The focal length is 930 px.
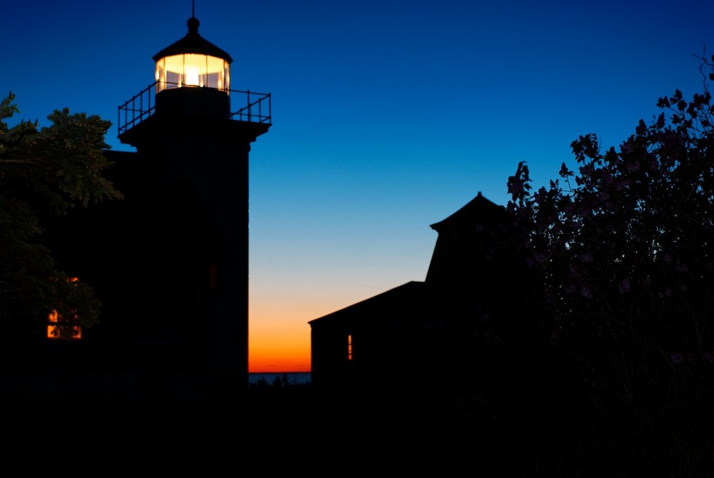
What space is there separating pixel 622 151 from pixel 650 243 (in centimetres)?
101

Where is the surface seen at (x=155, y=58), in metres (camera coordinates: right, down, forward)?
(-6.97, -6.25, 32.19)

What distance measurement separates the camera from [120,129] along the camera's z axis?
32406 mm

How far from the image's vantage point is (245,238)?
30.6 meters

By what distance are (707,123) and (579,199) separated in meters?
1.52

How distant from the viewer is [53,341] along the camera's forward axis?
2444cm

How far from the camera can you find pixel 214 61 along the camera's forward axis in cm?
3161

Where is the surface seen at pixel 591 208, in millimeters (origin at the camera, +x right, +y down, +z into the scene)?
(2441, -319, 9688)

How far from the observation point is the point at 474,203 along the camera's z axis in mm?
30422

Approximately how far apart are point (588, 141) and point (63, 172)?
6.29 m

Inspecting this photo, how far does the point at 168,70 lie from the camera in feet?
103

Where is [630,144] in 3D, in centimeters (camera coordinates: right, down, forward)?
(280, -96, 953)

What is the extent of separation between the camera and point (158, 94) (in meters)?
31.3

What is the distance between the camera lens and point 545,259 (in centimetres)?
1025

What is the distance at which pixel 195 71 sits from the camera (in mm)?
31312

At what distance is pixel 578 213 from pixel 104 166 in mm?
6100
